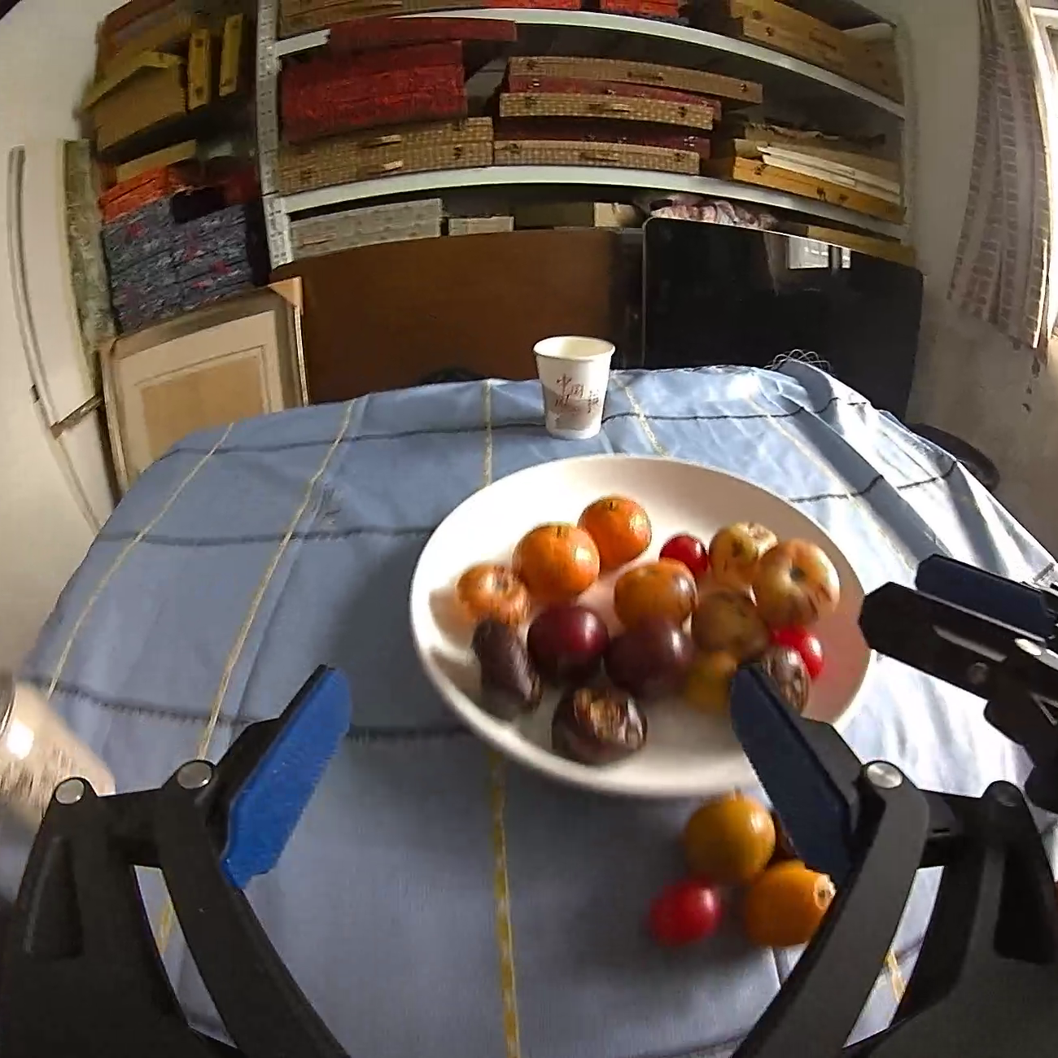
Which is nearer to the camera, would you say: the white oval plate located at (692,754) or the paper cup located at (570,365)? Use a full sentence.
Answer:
The white oval plate located at (692,754) and the paper cup located at (570,365) differ in depth, and the closer of them is the white oval plate.
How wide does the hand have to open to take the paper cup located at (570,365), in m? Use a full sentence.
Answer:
The span of the paper cup located at (570,365) from edge to edge is 0.059 m.
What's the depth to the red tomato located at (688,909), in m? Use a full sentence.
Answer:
The red tomato located at (688,909) is at a depth of 0.137 m.
